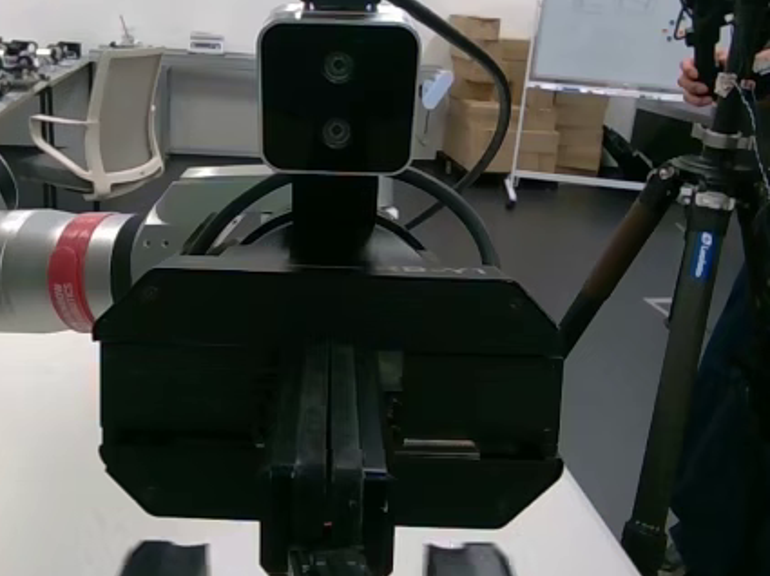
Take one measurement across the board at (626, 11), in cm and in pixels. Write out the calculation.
Physical size ≈ 79.4 cm
Opposite edges: (543, 4), (677, 16)
Apparent size = √((677 − 543)² + (16 − 4)²) = 135 px
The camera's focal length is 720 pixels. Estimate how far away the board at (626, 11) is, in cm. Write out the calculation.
Distance = focal length × physical size ÷ apparent size = 720 × 79.4 ÷ 135 = 423.5 cm
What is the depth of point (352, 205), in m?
0.23
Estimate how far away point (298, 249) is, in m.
0.21
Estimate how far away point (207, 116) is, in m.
5.21
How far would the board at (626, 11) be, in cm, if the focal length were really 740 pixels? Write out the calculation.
Distance = focal length × physical size ÷ apparent size = 740 × 79.4 ÷ 135 = 435.2 cm
